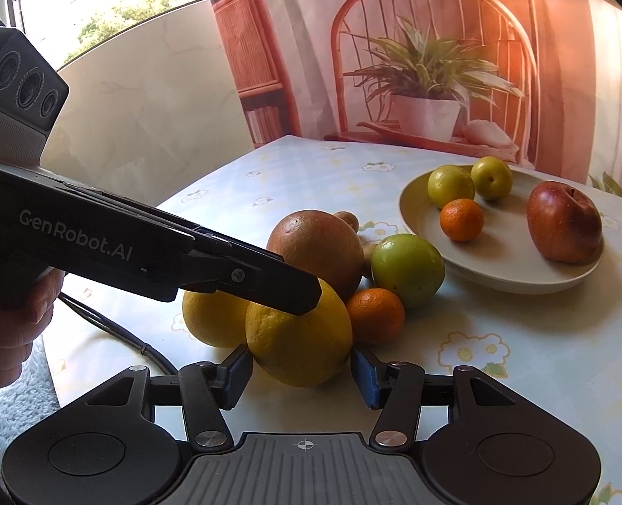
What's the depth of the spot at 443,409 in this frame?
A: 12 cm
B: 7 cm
A: 12 cm
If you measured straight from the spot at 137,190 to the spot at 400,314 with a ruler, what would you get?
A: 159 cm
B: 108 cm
B: 108 cm
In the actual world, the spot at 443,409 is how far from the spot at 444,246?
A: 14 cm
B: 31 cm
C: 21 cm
A: 14 cm
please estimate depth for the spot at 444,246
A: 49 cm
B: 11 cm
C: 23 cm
C: 23 cm
